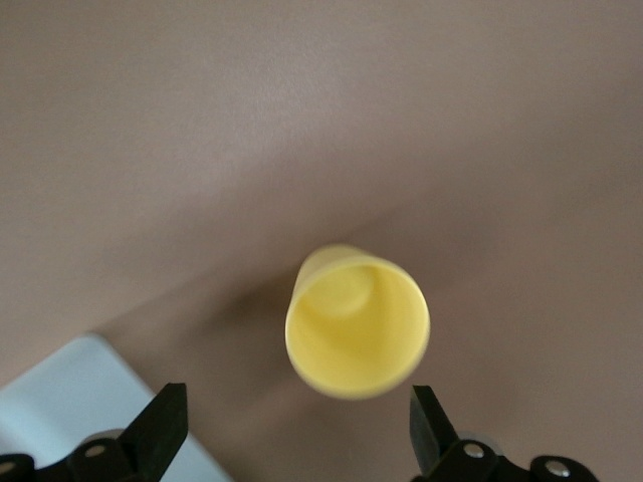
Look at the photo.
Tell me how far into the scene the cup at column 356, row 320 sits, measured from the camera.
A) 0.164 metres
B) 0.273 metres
B) 0.273 metres
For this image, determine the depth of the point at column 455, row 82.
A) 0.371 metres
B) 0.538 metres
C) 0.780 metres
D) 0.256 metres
D) 0.256 metres
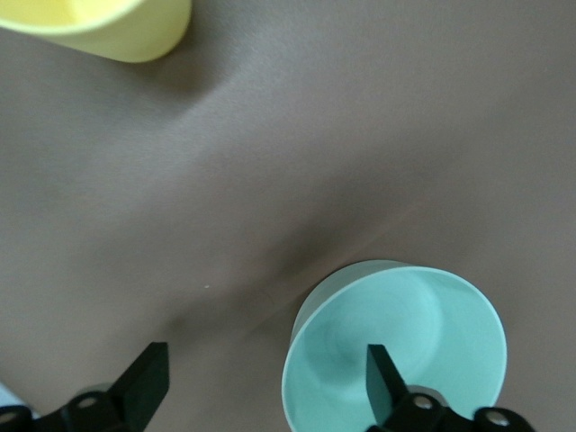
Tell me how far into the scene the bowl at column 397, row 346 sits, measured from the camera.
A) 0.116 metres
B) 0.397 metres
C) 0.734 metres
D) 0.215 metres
D) 0.215 metres
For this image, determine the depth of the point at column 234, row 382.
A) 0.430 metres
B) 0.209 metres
B) 0.209 metres
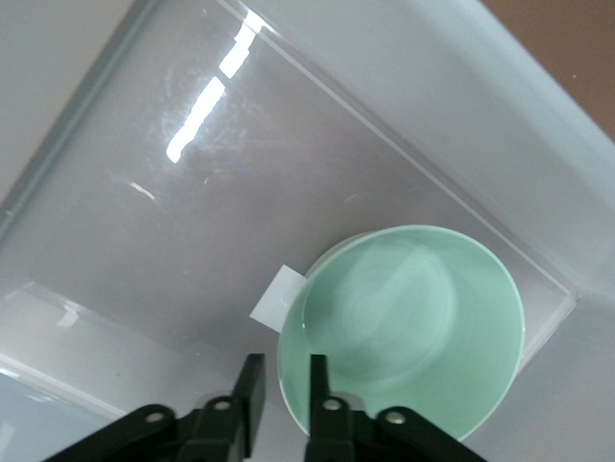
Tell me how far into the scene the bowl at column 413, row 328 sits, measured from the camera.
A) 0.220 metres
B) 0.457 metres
A) 0.220 metres
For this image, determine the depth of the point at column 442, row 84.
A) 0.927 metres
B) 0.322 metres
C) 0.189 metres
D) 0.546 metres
C) 0.189 metres
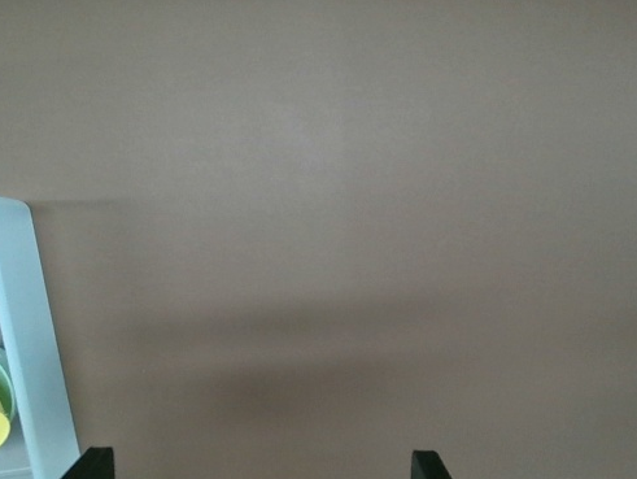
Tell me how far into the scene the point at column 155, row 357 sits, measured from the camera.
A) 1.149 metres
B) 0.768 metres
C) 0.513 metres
C) 0.513 metres
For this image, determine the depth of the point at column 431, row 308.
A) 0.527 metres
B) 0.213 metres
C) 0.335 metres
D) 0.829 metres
A) 0.527 metres
